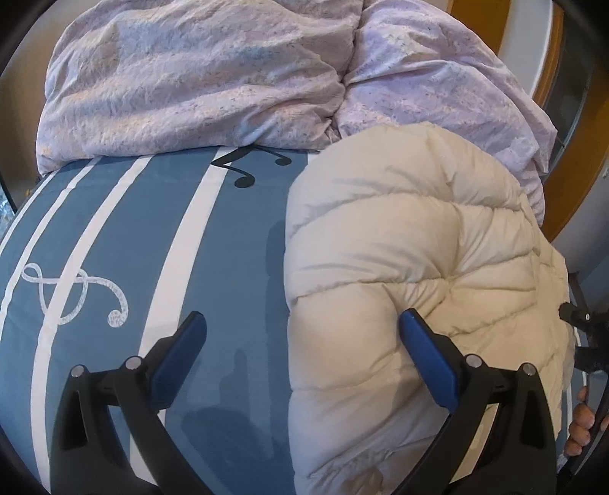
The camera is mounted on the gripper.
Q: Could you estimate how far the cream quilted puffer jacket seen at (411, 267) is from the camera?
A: 12.2cm
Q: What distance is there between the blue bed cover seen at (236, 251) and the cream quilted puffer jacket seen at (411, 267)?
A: 14.1cm
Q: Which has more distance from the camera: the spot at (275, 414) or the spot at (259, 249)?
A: the spot at (259, 249)
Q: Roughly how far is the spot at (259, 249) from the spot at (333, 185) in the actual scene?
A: 8.9cm
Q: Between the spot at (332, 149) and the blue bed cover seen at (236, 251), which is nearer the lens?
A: the spot at (332, 149)
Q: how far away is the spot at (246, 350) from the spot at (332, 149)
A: 16.2cm
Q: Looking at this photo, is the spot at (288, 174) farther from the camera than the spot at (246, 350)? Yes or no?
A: yes
